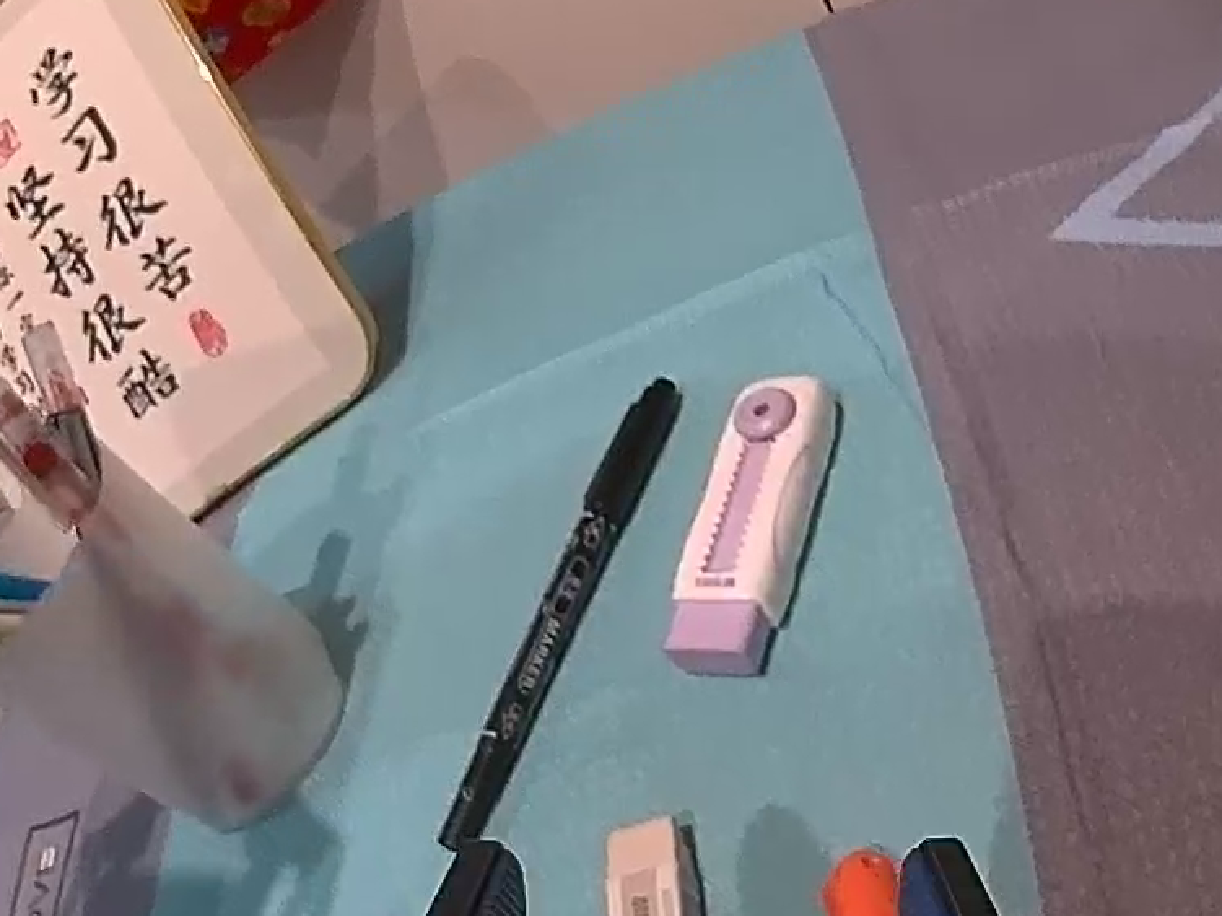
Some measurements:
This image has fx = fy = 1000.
Prompt: Sorting detections by x descending, would the cup come after or before an object sitting exactly at the image centre?
Response: After

Prompt: If every pixel's x is replaced by image width minus x, does the cup then sit to the right or left of the purple-white correction tape?
Response: Right

